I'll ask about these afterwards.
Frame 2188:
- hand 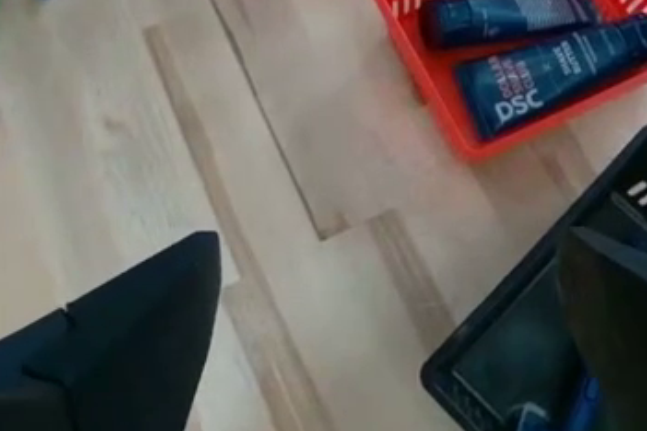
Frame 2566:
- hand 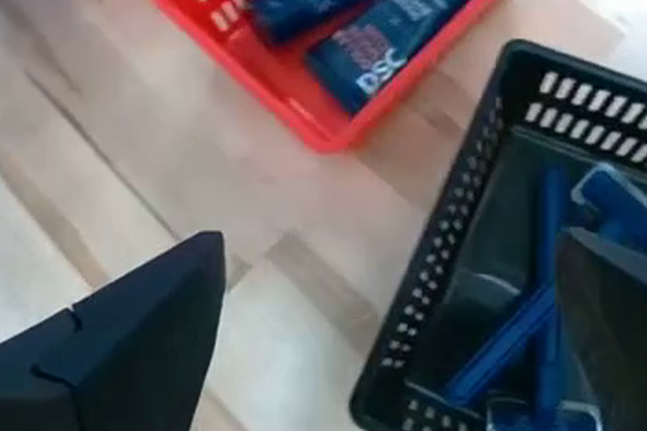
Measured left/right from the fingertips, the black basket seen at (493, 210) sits 2 inches right.
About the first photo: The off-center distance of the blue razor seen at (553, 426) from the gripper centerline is 3 inches right.
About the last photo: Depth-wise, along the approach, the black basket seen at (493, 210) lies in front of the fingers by 6 inches.
